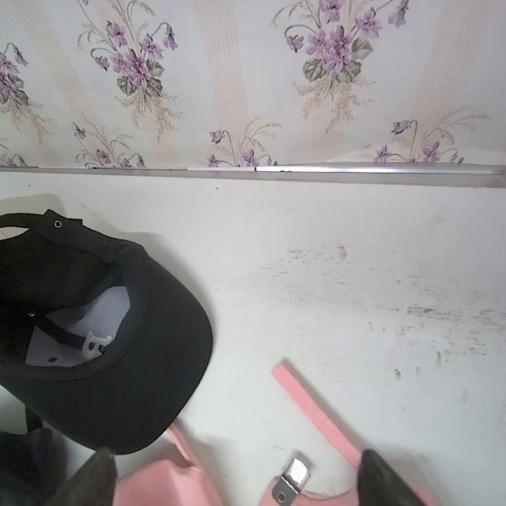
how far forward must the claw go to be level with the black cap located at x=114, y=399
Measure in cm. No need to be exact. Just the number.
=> 16
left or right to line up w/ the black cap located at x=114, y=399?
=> left
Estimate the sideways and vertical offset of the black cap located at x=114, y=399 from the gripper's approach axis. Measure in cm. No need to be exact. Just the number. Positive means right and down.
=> (-11, 13)
